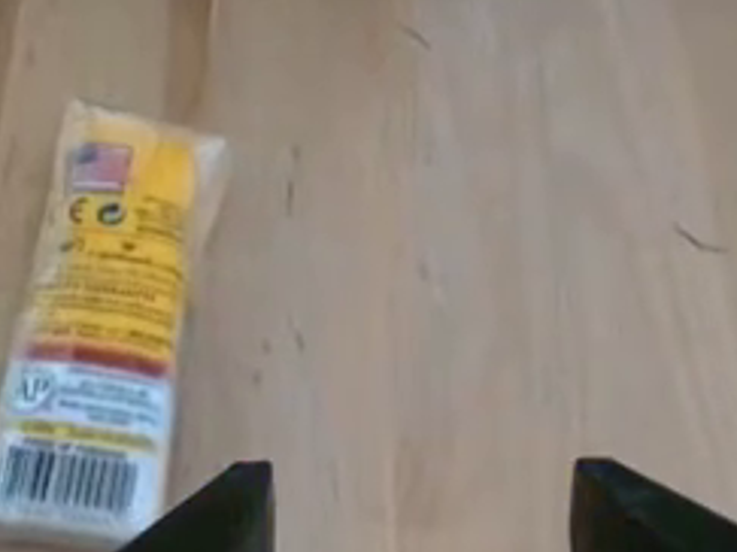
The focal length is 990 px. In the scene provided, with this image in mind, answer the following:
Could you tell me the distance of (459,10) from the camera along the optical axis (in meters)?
0.28

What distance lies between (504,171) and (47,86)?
0.384 feet

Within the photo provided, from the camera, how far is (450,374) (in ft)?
0.74

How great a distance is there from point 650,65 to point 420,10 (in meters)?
0.07

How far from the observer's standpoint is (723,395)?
0.792 feet

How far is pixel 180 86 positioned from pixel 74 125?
4.0cm

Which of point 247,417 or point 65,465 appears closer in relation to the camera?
point 65,465

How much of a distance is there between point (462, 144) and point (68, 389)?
4.94 inches

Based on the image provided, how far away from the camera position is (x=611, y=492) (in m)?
0.10

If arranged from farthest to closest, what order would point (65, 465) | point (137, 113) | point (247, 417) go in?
point (137, 113), point (247, 417), point (65, 465)

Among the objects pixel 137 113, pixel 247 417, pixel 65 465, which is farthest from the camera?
pixel 137 113

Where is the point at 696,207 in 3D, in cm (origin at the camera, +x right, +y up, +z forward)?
(8.8, 1.8, 26.8)

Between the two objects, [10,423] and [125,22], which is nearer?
[10,423]

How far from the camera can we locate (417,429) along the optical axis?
0.22 m

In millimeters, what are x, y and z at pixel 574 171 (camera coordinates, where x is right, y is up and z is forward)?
(54, 27, 265)

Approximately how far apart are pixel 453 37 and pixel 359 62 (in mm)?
30

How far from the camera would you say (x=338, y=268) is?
234mm

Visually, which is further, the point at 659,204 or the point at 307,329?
the point at 659,204

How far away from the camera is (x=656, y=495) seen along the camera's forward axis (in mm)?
94

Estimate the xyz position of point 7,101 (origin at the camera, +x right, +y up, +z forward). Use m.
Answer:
(-0.087, 0.042, 0.234)

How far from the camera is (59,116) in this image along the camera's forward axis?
0.771 feet

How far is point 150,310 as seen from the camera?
0.20m
